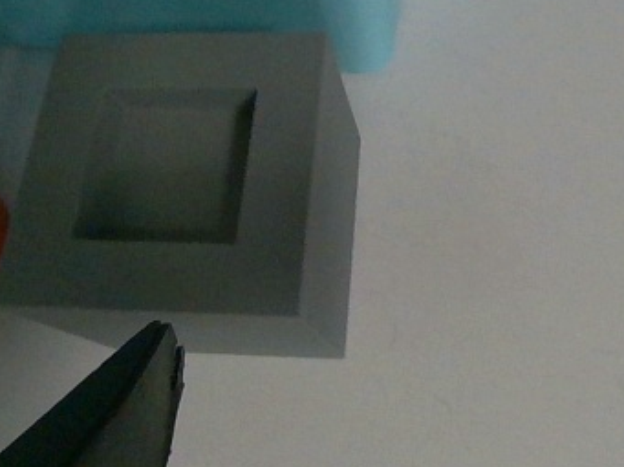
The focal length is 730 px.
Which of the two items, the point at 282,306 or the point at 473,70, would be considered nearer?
the point at 282,306

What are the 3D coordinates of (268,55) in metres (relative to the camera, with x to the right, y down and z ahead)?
(-0.014, -0.057, 0.230)

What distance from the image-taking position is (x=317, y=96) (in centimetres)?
22.3

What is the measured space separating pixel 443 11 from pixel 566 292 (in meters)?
0.135

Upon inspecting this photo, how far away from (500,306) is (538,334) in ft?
0.056

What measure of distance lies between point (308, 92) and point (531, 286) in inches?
4.60

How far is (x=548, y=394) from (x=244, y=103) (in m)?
0.148

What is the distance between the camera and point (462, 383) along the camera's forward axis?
0.268m

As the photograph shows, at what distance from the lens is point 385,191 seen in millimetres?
296

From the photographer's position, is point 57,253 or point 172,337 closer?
point 172,337

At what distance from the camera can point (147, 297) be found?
212 millimetres

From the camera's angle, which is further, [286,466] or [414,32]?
[414,32]

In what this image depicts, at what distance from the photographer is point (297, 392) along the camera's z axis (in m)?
0.278

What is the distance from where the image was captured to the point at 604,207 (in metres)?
0.277

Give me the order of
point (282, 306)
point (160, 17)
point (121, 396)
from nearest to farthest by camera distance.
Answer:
point (121, 396)
point (282, 306)
point (160, 17)

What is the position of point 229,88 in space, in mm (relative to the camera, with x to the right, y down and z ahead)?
(-26, -46, 229)

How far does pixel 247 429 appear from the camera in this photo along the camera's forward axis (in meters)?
0.278

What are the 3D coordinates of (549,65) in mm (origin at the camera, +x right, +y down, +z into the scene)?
(102, -72, 300)

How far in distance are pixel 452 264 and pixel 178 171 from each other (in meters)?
0.112

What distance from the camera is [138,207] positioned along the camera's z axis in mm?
232

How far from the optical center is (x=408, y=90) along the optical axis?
30.8 cm

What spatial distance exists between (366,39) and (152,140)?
3.76 inches

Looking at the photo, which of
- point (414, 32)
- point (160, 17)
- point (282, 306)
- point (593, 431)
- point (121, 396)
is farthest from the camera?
point (414, 32)
